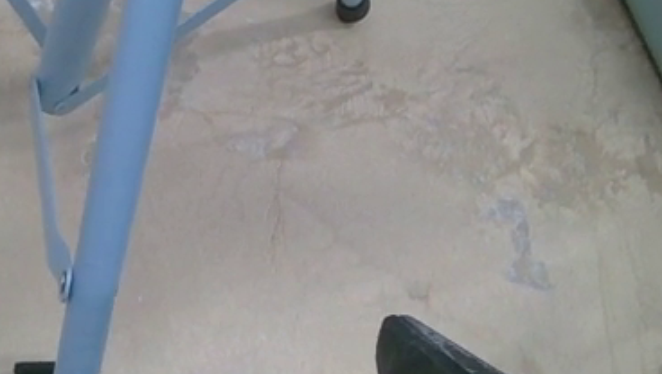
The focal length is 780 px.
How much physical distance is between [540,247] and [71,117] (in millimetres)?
275

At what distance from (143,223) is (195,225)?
26mm

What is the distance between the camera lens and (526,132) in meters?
0.508

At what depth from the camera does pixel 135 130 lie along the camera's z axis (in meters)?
0.184

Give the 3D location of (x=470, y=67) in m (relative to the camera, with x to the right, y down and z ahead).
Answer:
(0.084, -0.075, 0.510)

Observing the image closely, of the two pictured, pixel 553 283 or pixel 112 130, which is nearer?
pixel 112 130

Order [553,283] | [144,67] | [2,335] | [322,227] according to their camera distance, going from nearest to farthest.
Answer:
[144,67]
[2,335]
[322,227]
[553,283]

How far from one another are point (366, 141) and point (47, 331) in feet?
0.682

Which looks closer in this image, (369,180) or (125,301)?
(125,301)

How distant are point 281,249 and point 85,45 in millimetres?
148

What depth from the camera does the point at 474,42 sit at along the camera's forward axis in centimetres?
52.2

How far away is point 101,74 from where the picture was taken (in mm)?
381

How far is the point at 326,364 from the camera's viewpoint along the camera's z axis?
0.374m

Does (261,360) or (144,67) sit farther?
(261,360)

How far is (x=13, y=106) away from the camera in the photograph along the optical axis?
35.1cm

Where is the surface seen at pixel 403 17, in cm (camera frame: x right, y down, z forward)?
(4.3, -10.6, 50.2)

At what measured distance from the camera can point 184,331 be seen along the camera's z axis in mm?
346

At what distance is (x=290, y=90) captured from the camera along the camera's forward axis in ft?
1.424

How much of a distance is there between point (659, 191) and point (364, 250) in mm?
233

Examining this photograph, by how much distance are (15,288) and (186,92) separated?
139mm

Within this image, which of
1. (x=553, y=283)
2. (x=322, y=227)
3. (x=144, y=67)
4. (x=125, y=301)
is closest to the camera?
(x=144, y=67)

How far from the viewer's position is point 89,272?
0.198 metres

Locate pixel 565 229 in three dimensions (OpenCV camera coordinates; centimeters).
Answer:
(13.5, 2.5, 48.7)
